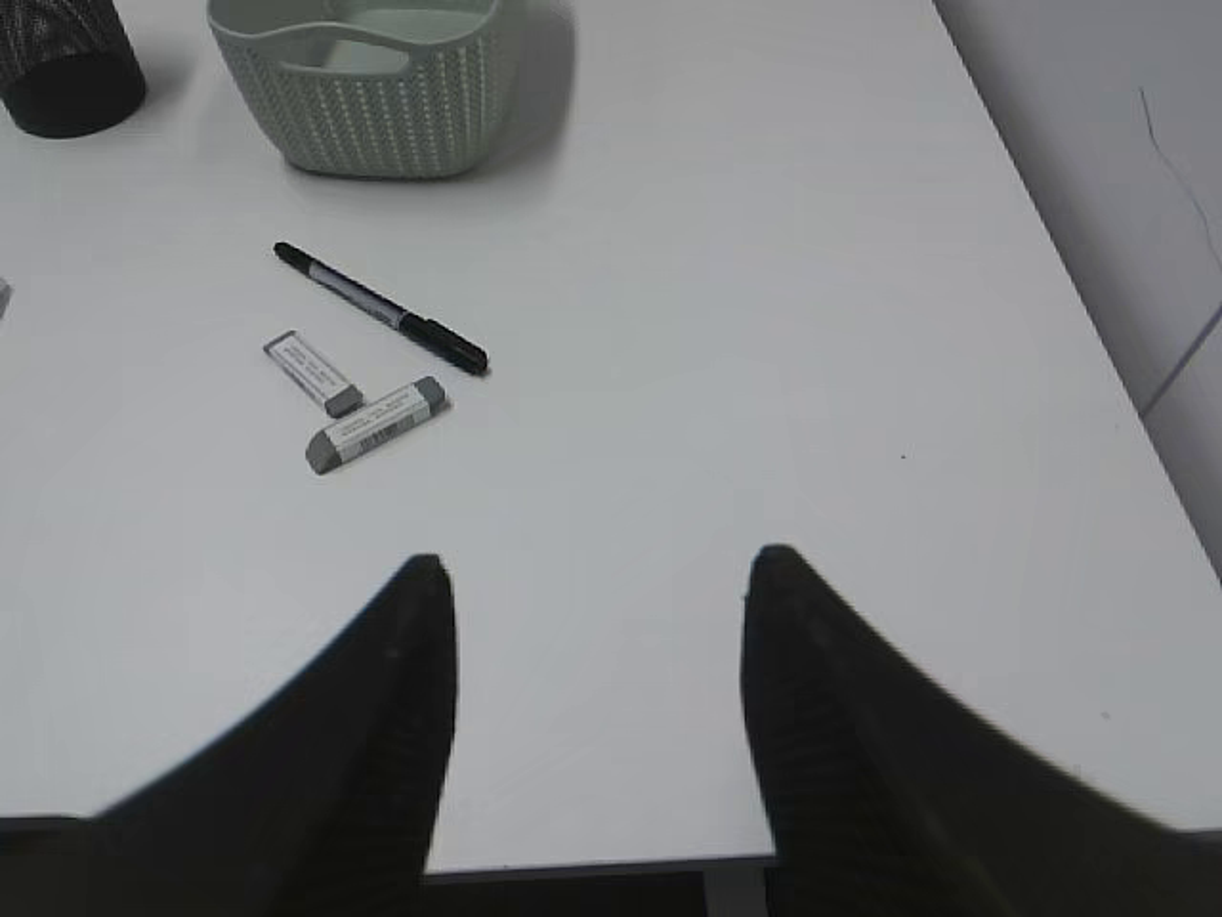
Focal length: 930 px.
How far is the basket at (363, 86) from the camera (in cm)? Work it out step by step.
Actual size ≈ 13.7 cm
Edge pixels: (239, 88), (510, 88)
Size in the image = 510 − 239 = 271 px
Depth = focal length × actual size ÷ size in the image = 930 × 13.7 ÷ 271 = 47.0 cm
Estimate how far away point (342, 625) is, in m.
0.364
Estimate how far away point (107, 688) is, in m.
0.348
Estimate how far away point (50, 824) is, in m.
0.322
